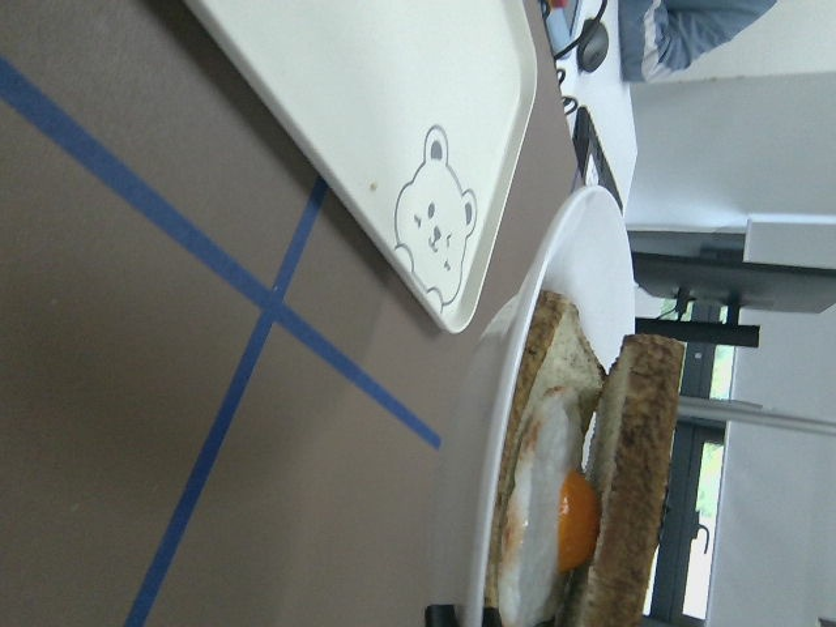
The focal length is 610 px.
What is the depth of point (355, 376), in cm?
36.0
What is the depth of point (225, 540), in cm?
26.9
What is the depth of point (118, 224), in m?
0.213
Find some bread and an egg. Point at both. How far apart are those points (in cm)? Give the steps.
Bread: pixel (628, 464), depth ≈ 16.1 cm
Egg: pixel (529, 581), depth ≈ 15.0 cm
Difference across the image ≈ 3.9 cm
Depth difference = 16.1 - 15.0 = 1.1 cm
Distance = √(difference across the image² + depth difference²) = √(3.9² + 1.1²) = 4.1 cm
